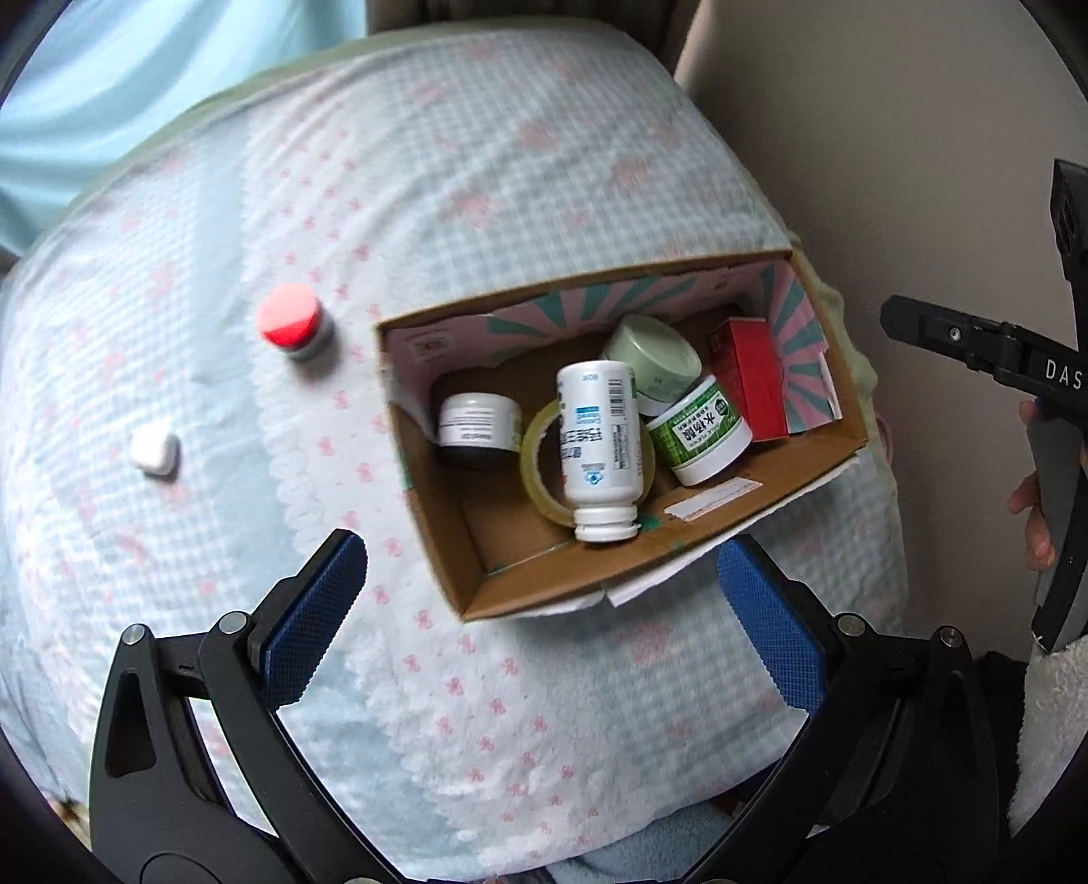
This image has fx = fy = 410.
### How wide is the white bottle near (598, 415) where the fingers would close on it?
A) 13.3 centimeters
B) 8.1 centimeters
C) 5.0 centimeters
C

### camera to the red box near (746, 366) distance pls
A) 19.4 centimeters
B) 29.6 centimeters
B

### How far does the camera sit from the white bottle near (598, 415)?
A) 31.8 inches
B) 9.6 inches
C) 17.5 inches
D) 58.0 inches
B

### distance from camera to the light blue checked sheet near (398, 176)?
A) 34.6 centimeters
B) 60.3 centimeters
A

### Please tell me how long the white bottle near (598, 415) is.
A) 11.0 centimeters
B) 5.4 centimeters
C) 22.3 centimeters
A

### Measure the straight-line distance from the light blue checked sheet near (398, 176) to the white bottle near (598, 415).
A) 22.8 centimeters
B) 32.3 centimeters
B

